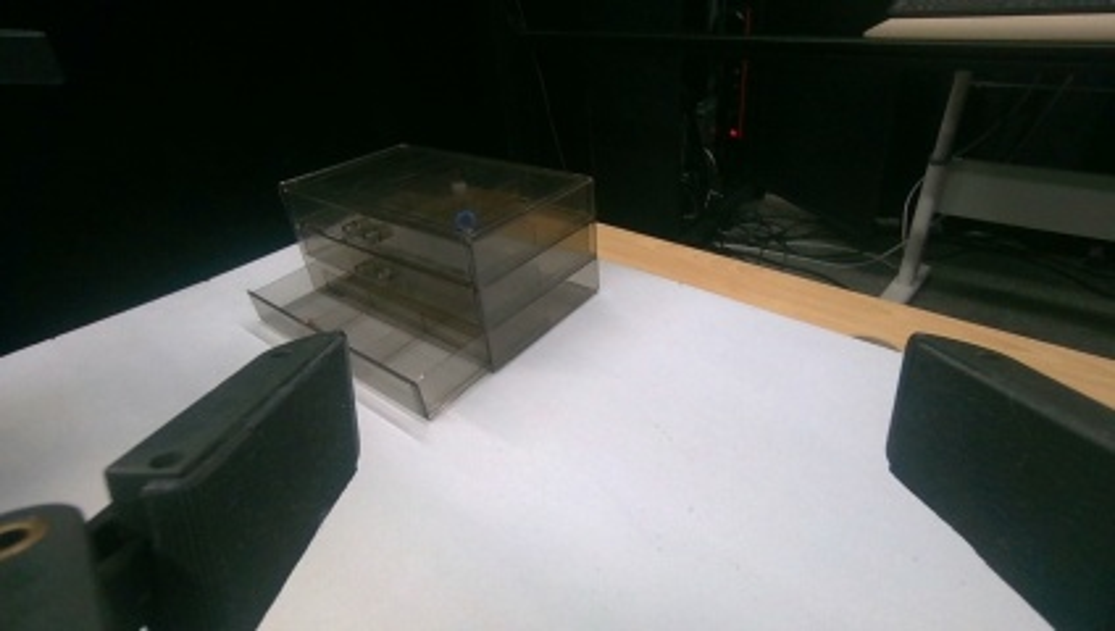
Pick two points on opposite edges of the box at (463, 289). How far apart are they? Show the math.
Real span ≈ 24.3 cm
Opposite edges: (304, 262), (574, 309)
Span in the image = sqrt((574 - 304)^2 + (309 - 262)^2) = 274 px
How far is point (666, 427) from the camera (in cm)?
35.3
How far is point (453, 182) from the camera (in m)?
0.493
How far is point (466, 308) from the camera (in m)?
0.393
